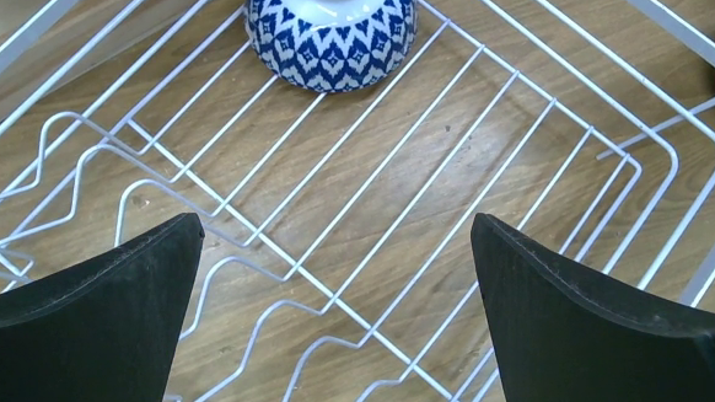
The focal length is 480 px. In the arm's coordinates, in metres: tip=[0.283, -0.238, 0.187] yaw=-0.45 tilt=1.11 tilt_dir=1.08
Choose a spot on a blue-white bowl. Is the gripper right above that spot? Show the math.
Blue-white bowl: pixel (332, 12)
Where the gripper would land: (327, 255)
Offset right in the picture ≈ 0.000 m
Offset up in the picture ≈ 0.131 m
Picture right, in the arm's axes = (cos(yaw), sin(yaw)) = (cos(-0.45), sin(-0.45)) = (0.900, -0.435)
Picture up, in the arm's axes = (-sin(yaw), cos(yaw)) = (0.435, 0.900)
Move = offset right × picture right + offset up × picture up = 0.000 × (0.900, -0.435) + 0.131 × (0.435, 0.900) = (0.057, 0.118) m
New position = tip + move = (0.283, -0.238) + (0.057, 0.118) = (0.340, -0.120) m
Length of the move = √(0.057² + 0.118²) = 0.131 m
Lined up (within 0.02 m)? 0.131 ≥ 0.02, so no
